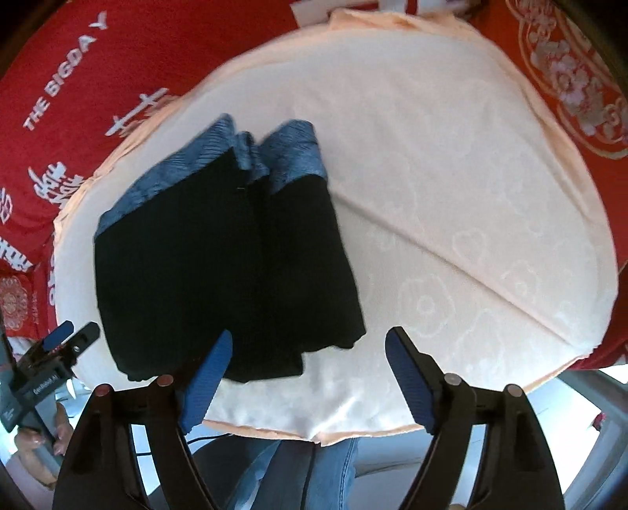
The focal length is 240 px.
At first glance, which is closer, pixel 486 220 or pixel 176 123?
pixel 486 220

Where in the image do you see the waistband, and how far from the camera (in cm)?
[243,153], 15.9 cm

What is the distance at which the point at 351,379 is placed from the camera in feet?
0.637

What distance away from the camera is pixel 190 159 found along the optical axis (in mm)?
163

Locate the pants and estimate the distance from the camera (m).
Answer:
(219, 266), 0.153 m

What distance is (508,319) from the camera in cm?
15.3

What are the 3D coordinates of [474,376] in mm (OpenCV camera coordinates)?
(152, 100, 164)

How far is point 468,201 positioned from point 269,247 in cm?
16.6

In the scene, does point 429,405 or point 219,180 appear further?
point 219,180

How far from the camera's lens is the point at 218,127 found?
0.499 feet

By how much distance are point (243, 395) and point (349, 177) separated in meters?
0.243

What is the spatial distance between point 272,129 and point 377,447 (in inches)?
38.65

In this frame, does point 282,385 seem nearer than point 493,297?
No

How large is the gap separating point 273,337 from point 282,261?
1.85 inches

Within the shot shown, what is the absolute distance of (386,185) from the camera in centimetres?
18.5

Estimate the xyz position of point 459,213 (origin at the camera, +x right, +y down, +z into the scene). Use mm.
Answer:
(125, -44, 167)

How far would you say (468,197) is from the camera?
0.541 ft

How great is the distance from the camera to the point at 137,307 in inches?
7.23

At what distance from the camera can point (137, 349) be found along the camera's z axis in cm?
19.0
